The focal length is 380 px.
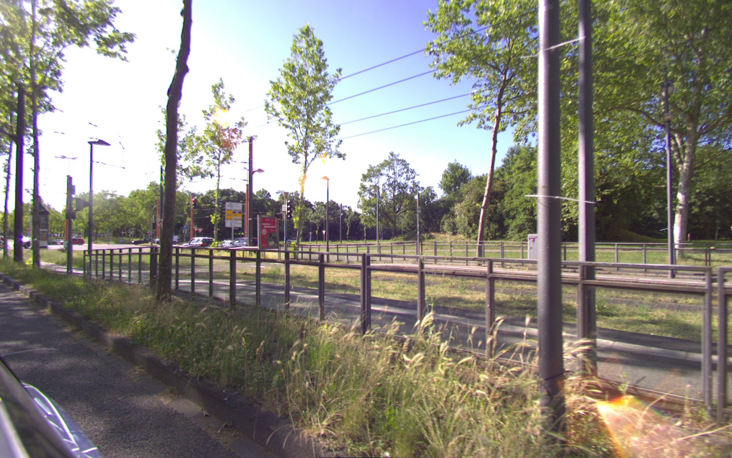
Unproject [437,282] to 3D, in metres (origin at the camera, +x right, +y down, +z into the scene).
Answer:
(2.51, 1.74, 12.42)

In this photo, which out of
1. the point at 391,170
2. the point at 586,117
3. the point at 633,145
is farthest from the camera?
the point at 391,170

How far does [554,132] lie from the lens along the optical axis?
2201mm

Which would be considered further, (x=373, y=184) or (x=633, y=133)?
(x=373, y=184)

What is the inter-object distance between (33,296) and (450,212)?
4135 centimetres

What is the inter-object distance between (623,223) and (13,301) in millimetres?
38835

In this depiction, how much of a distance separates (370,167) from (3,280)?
139 feet

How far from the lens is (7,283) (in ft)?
39.8

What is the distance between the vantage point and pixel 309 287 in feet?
34.6

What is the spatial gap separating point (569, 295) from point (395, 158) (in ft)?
142

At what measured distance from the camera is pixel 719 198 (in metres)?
48.2

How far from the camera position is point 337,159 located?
79.0 feet

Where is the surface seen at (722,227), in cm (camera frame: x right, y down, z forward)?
(5760, -7, 6044)

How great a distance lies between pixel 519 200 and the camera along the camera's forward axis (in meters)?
37.2

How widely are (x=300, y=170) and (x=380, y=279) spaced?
12187 millimetres

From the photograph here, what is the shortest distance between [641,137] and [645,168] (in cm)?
470

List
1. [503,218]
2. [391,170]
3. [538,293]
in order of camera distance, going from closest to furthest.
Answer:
[538,293] < [503,218] < [391,170]

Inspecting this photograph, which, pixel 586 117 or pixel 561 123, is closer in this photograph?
pixel 561 123

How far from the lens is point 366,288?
10594 mm

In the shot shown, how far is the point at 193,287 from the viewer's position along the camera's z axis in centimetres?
887

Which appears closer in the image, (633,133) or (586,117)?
(586,117)

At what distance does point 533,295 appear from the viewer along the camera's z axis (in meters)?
9.50

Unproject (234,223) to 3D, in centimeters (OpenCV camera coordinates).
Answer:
(-1705, -62, 5158)
